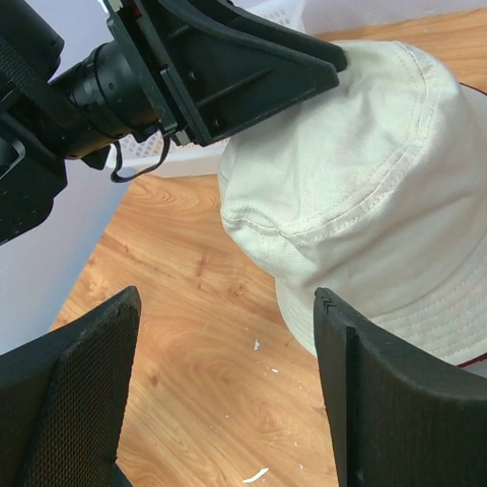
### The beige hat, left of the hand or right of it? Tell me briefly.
Right, no doubt.

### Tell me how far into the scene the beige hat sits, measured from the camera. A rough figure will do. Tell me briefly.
About 21 centimetres from the camera.

